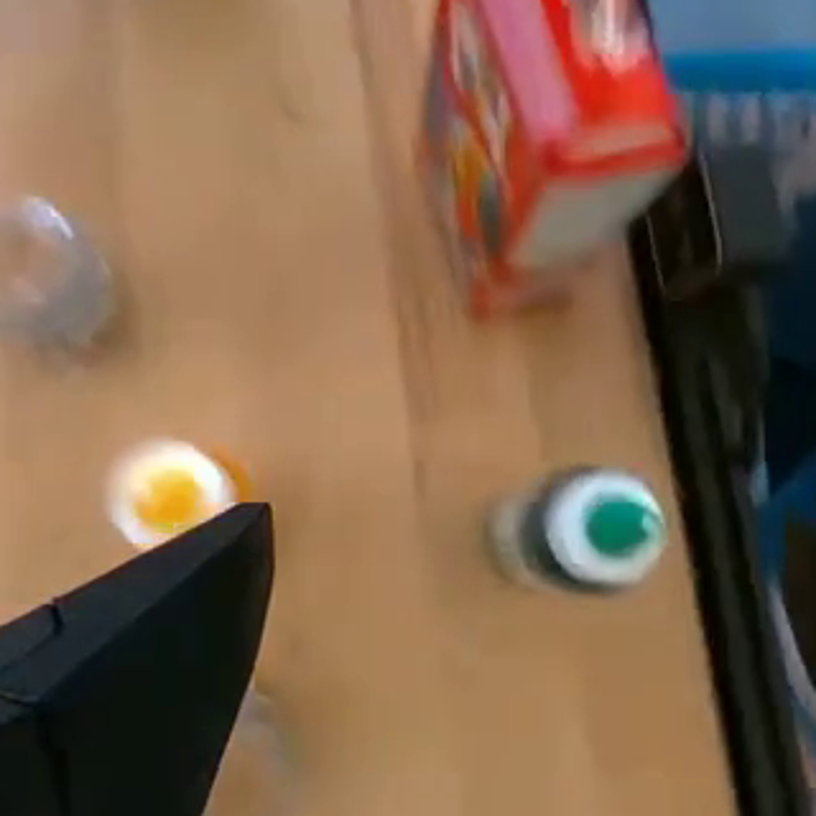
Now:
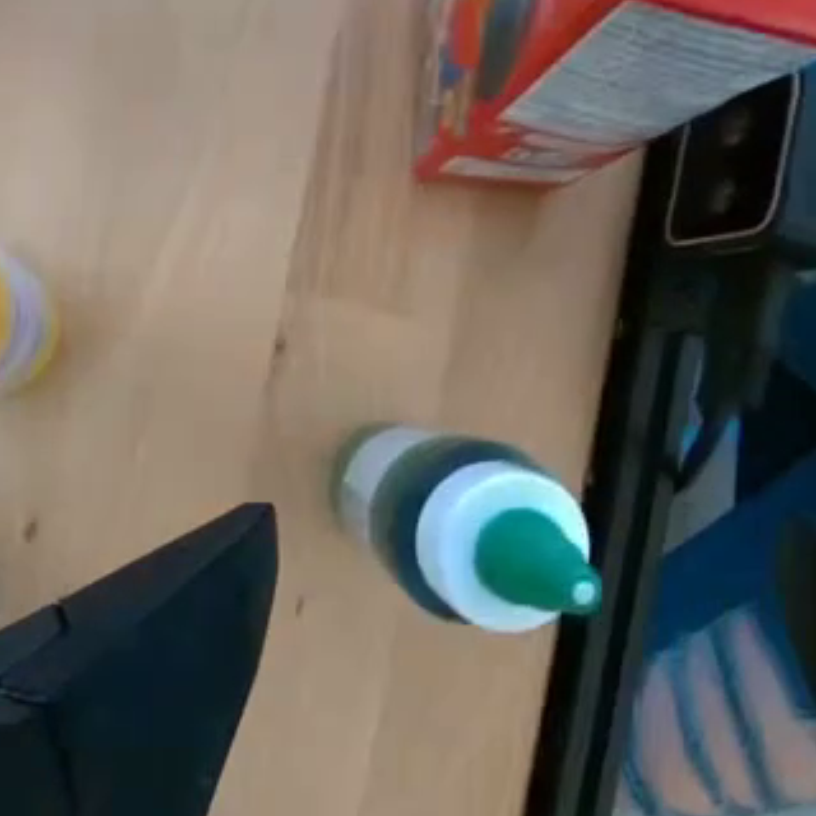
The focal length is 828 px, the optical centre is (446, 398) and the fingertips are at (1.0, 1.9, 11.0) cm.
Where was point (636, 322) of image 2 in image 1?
[669, 366]
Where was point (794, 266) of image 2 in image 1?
[755, 281]
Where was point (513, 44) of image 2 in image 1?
[500, 221]
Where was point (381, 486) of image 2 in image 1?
[519, 533]
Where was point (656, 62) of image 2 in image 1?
[587, 205]
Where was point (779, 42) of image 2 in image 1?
[650, 172]
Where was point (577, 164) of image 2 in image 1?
[574, 272]
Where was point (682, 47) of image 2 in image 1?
[596, 194]
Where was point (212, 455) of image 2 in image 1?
[395, 556]
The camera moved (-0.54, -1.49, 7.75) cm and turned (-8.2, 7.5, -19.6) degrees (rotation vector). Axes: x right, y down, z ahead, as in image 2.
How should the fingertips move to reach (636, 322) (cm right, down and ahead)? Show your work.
Same point in image 1: (669, 366)
Lens distortion: small
With the camera's turn undone = (669, 366) rotated by (8.2, -7.5, 19.6) degrees = (577, 308)
Parallax in x = 577 - 636 = -59 px
Pixels from centre = 577 - 446 = 131 px
Depth = (focal length * move right - pixels from centre * move ahead) / parallax = (828 * (-0.54) - 131 * 7.75) / (-59) = (-447.12 - 1015.25) / (-59) = -1462.37 / (-59) = 24.8 cm
Right of the camera = (x - centre x) * depth / focal length = (636 - 446) * 24.8 / 828 = 5.7 cm
Down from the camera = (y - centre y) * depth / focal length = (322 - 398) * 24.8 / 828 = -2.3 cm
Offset = (right, down, depth) - fingertips = (5.7, -2.3, 24.8) - (1.0, 1.9, 11.0) = (4.7, -4.2, 13.8) cm
If I closed now, would that point be between the fingertips? no
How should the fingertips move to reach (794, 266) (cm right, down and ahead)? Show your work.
Same point in image 1: (755, 281)
Lens distortion: small
With the camera's turn undone = (755, 281) rotated by (8.2, -7.5, 19.6) degrees = (684, 258)
Parallax in x = 684 - 794 = -110 px
Pixels from centre = 684 - 446 = 238 px
Depth = (focal length * move right - pixels from centre * move ahead) / parallax = (828 * (-0.54) - 238 * 7.75) / (-110) = (-447.12 - 1844.5) / (-110) = -2291.62 / (-110) = 20.8 cm
Right of the camera = (x - centre x) * depth / focal length = (794 - 446) * 20.8 / 828 = 8.7 cm
Down from the camera = (y - centre y) * depth / focal length = (266 - 398) * 20.8 / 828 = -3.3 cm
Offset = (right, down, depth) - fingertips = (8.7, -3.3, 20.8) - (1.0, 1.9, 11.0) = (7.7, -5.2, 9.8) cm
If I closed now, would that point be between the fingertips? no
